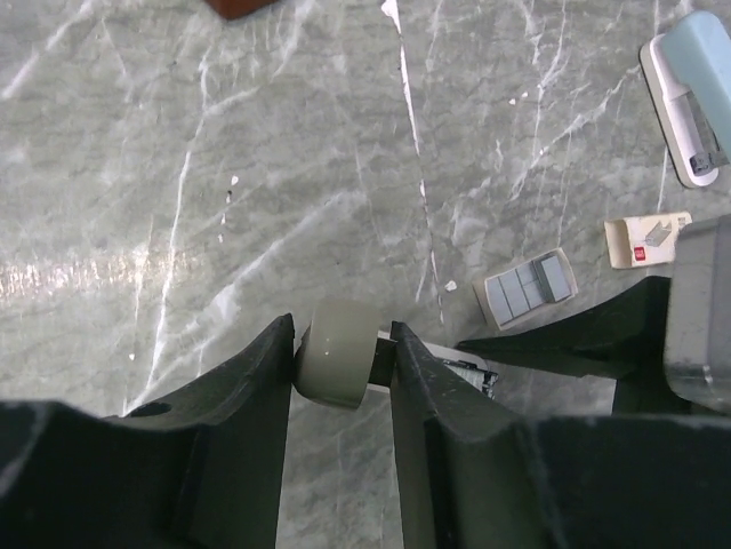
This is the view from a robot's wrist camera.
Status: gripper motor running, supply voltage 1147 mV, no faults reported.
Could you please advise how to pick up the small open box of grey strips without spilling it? Keep it level and grip gently
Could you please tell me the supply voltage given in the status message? The reported supply voltage is 1147 mV.
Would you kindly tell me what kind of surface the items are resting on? A grey, white-veined marble-look surface
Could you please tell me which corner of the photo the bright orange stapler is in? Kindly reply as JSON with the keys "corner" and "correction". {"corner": "top right", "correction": "The stapler there is light blue, not bright orange."}
how far is it the stapler at (699,69) to the open cream tray at (525,287)
Tell me briefly. About 17.8 centimetres apart.
